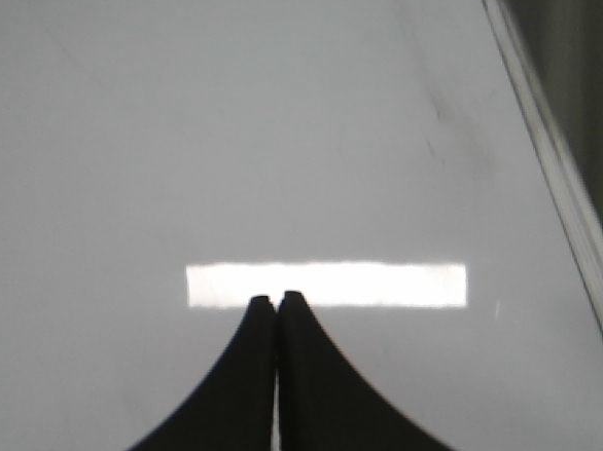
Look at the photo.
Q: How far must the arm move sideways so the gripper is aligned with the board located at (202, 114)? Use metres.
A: Left: 0.044m
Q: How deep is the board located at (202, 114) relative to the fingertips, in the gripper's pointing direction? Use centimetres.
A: 20.8cm
